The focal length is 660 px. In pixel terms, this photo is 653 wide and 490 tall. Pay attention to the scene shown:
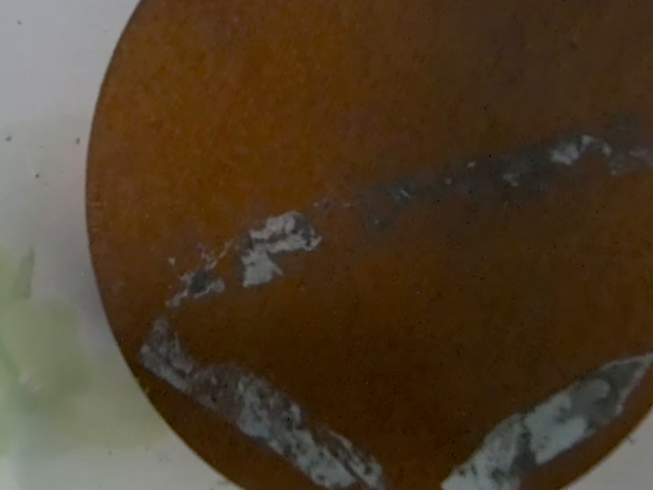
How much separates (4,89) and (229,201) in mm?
45

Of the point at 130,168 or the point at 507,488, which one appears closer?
the point at 130,168

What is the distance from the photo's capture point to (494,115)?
0.119m

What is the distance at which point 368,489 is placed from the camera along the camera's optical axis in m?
0.125

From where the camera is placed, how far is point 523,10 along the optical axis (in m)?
0.118

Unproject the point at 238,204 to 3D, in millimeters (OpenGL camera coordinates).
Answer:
(-16, 7, -112)

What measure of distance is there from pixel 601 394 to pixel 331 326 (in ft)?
0.165

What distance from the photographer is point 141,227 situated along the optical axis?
10.9 cm

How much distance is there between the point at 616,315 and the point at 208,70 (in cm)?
8.3

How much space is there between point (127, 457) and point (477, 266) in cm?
7.1

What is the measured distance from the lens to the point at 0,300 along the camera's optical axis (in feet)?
0.374

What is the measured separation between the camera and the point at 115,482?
12.2 cm

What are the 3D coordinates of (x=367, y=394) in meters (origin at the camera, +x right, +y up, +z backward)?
(0.006, -0.024, -0.121)

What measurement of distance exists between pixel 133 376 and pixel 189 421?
13 mm

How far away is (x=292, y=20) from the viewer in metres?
0.111

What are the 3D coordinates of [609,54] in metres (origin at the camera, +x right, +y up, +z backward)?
(0.048, 0.032, -0.122)

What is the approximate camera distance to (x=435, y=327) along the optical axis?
121 mm

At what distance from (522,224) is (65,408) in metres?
0.088

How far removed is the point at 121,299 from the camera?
0.110 meters
